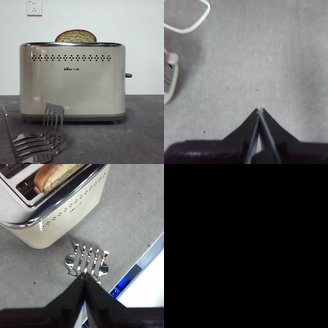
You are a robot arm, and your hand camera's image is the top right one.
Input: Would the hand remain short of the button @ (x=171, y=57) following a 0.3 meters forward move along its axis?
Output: No
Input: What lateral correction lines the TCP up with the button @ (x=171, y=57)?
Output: 0.197 meters left
